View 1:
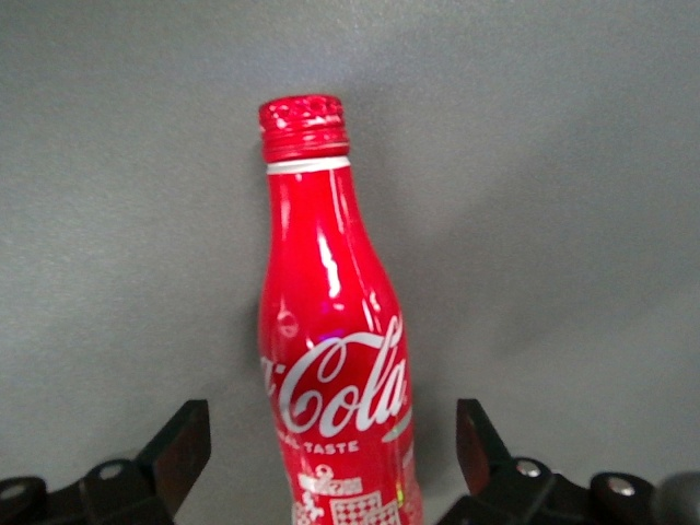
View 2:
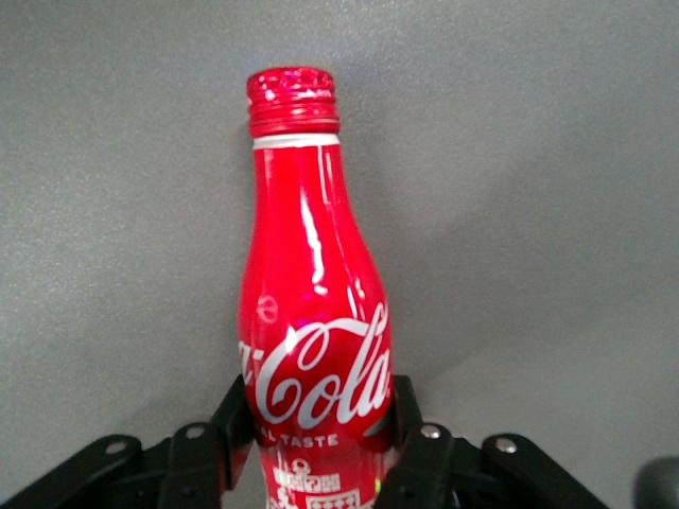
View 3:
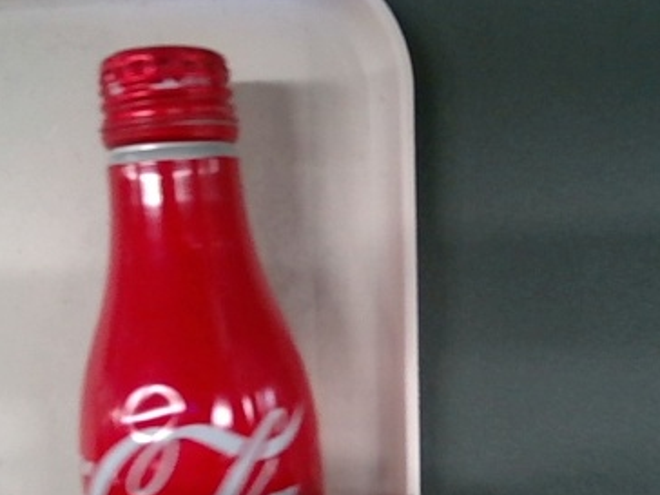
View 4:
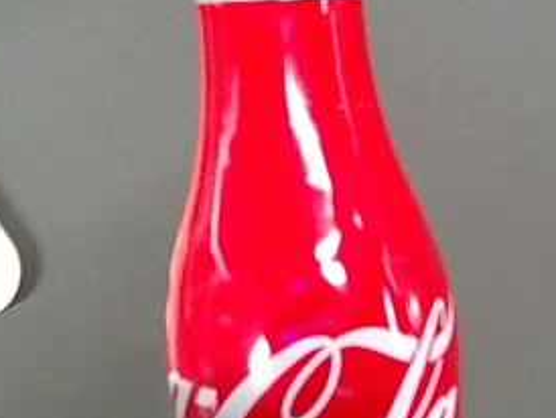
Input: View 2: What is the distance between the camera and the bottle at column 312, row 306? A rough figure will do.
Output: The depth is 0.10 m.
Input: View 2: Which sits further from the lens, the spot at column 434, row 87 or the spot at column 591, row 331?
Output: It would be the spot at column 591, row 331.
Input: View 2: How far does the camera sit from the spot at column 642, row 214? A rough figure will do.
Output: I'd say 0.17 m.
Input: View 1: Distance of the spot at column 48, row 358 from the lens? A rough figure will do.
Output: It's roughly 0.16 m from the lens.
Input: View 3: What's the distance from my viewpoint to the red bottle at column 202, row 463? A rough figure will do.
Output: The red bottle at column 202, row 463 sits about 0.13 m away.
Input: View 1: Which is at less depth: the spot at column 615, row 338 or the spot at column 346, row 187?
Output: The closer one is the spot at column 346, row 187.
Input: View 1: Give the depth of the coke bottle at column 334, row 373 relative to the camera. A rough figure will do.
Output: The depth is 0.11 m.
